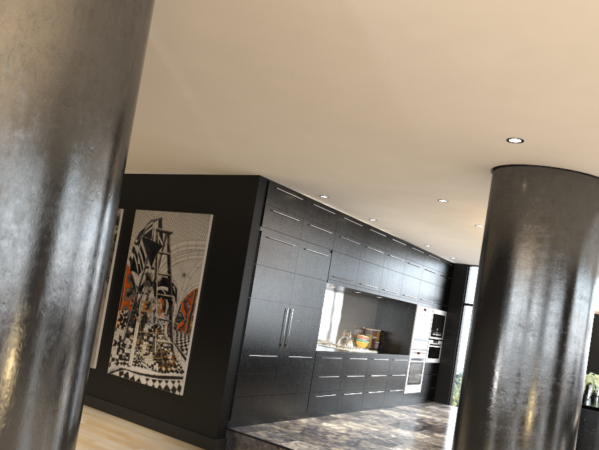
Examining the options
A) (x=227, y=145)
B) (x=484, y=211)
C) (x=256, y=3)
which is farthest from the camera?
(x=484, y=211)

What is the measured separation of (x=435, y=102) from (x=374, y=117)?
1.57ft

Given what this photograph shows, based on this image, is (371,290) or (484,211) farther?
(371,290)

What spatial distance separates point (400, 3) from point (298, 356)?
483cm

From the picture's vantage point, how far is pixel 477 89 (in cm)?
304

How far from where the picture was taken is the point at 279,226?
6.16 metres

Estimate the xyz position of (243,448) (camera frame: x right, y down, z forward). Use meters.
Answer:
(-0.54, 2.15, 5.50)

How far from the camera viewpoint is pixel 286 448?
5.24 meters

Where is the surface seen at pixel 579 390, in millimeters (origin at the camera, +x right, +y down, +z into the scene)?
(1957, 1150, 4053)

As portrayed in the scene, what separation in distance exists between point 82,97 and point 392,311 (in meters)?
8.83

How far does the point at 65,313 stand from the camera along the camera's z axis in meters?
1.10

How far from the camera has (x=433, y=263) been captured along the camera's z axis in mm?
9794

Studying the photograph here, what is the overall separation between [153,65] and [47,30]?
96.8 inches

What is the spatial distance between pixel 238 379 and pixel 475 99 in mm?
3695

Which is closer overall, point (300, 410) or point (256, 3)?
point (256, 3)

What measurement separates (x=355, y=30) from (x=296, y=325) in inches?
172

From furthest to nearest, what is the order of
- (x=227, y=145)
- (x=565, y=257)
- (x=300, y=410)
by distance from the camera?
(x=300, y=410)
(x=227, y=145)
(x=565, y=257)

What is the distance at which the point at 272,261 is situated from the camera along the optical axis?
6.09 meters

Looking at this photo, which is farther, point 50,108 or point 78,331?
point 78,331

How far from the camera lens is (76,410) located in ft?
3.88

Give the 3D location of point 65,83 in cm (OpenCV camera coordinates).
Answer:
(-42, -25, 109)

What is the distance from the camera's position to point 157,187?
665cm

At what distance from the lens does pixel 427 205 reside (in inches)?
238
